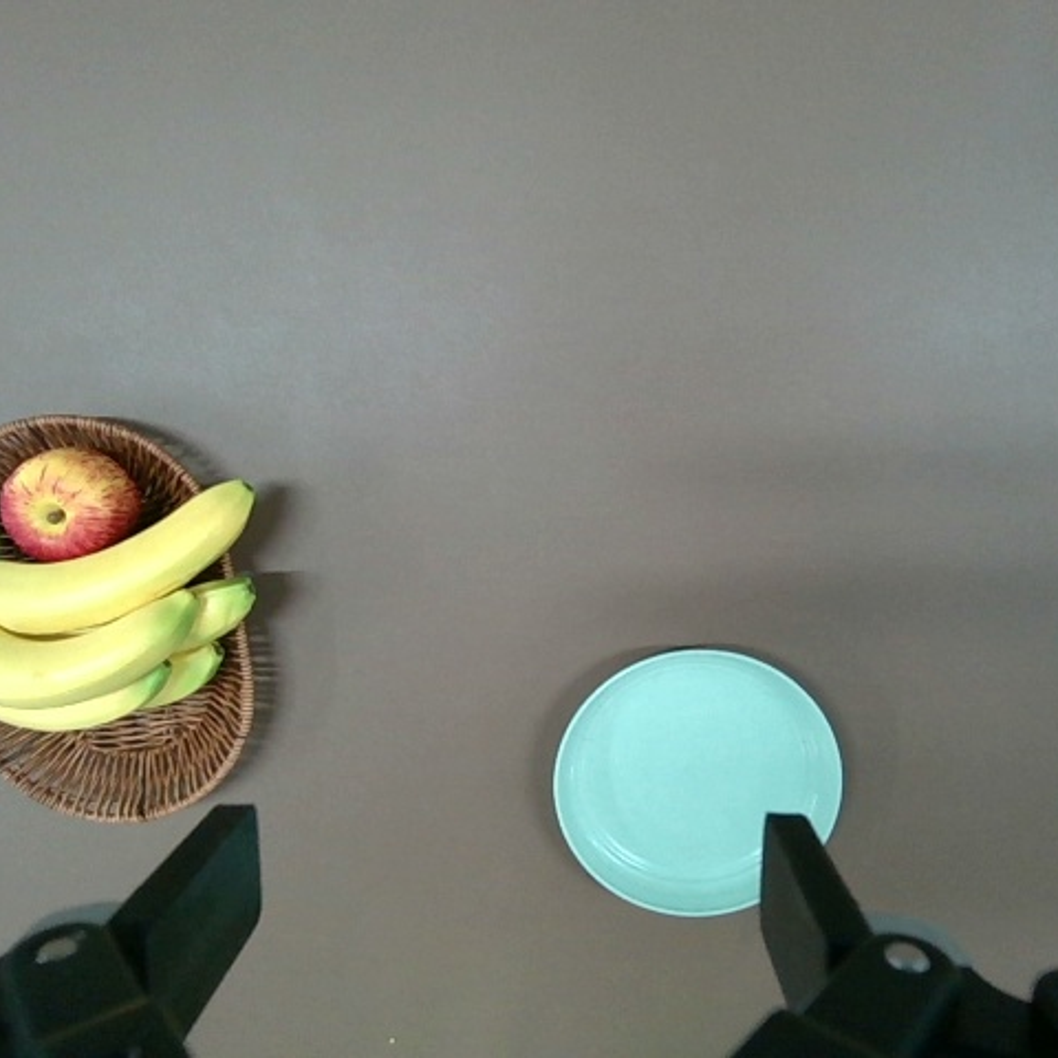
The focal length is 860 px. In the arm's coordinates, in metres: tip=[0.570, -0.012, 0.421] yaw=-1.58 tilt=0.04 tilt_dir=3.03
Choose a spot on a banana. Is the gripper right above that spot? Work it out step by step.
Banana: at (91, 589)
Going straight down, the gripper lands at: (555, 549)
Error right in the picture ≈ -0.274 m
Error up in the picture ≈ -0.008 m
Picture right, in the arm's axes = (cos(yaw), sin(yaw)) = (cos(-1.58), sin(-1.58)) = (-0.009, -1.000)
Picture up, in the arm's axes = (-sin(yaw), cos(yaw)) = (1.000, -0.009)
Move = error right × picture right + error up × picture up = -0.274 × (-0.009, -1.000) + (-0.008) × (1.000, -0.009) = (-0.006, 0.274) m
Goal = tip + move = (0.570, -0.012) + (-0.006, 0.274) = (0.564, 0.262) m
Distance to move = √((-0.006)² + 0.274²) = 0.274 m
Lined up (within 0.02 m)? 0.274 ≥ 0.02, so no
